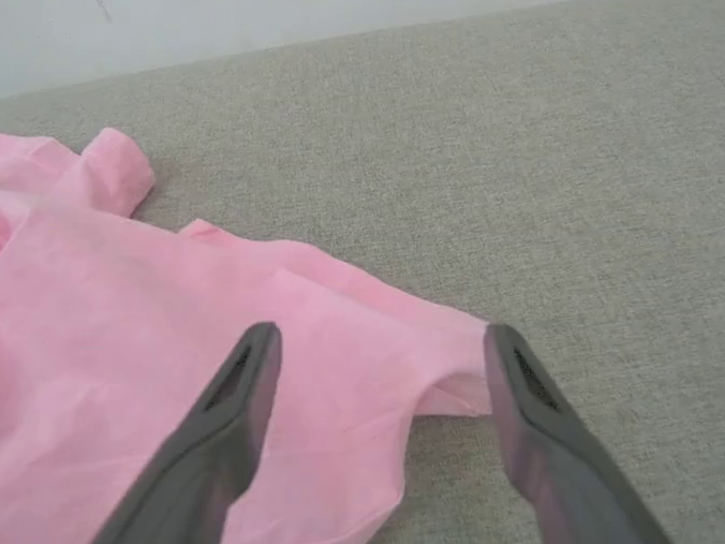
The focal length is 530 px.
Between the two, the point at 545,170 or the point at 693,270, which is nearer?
the point at 693,270

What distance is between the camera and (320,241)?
0.757ft

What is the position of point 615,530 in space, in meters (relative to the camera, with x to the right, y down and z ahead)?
(0.031, 0.032, 0.064)

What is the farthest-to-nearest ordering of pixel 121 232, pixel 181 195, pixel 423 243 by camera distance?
1. pixel 181 195
2. pixel 423 243
3. pixel 121 232

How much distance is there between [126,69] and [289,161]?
13.76 inches

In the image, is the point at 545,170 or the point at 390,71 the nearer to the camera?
the point at 545,170

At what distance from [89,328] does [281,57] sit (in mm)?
262

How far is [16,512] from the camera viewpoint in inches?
6.29

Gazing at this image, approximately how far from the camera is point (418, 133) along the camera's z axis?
27.8 cm

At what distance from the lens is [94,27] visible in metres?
0.491

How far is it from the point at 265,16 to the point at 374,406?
45.4 cm

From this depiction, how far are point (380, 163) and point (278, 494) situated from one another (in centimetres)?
16.6

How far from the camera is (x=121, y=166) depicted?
254 millimetres

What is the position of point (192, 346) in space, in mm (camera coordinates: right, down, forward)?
(-53, 23, 167)

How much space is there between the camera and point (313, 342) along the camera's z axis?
166 millimetres

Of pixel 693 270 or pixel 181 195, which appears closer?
pixel 693 270

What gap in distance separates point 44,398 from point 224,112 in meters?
0.199

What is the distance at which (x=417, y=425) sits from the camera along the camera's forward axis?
0.578 feet

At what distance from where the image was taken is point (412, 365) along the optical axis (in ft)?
0.493

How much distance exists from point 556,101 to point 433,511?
0.223m

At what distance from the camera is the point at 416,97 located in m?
0.304

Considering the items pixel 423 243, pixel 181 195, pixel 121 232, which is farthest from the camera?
pixel 181 195

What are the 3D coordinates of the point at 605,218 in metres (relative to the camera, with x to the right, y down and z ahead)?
(0.104, -0.023, 0.222)
